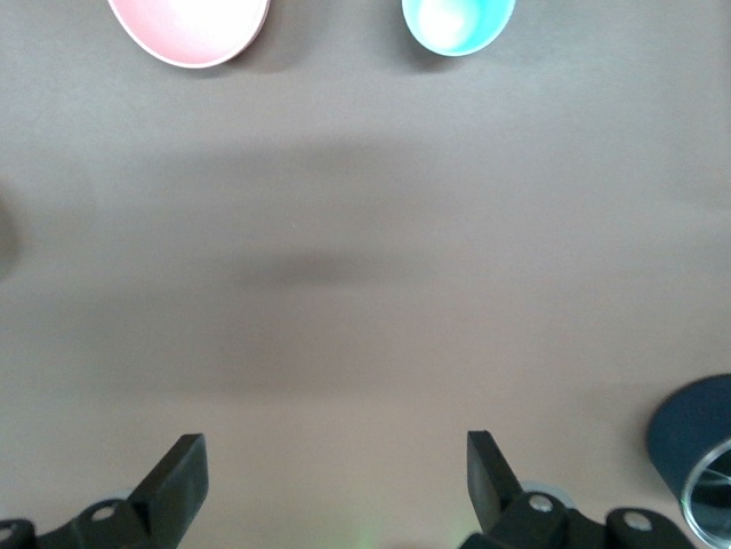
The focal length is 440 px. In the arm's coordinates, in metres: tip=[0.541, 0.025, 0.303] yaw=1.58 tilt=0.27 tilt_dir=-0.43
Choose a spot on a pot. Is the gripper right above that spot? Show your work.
Pot: at (697, 456)
Going straight down, the gripper lands at: (390, 227)
Offset right in the image: about 0.309 m
Offset up in the image: about -0.206 m
Image right, in the arm's axes = (cos(yaw), sin(yaw)) = (cos(1.58), sin(1.58)) = (-0.009, 1.000)
Image up, in the arm's axes = (-sin(yaw), cos(yaw)) = (-1.000, -0.009)
Move = offset right * image right + offset up * image up = 0.309 * (-0.009, 1.000) + (-0.206) * (-1.000, -0.009) = (0.203, 0.311) m
Goal = tip + move = (0.541, 0.025) + (0.203, 0.311) = (0.744, 0.336) m
Length of the move = sqrt(0.203^2 + 0.311^2) = 0.371 m
Lined up (within 0.02 m)? 0.371 >= 0.02, so no
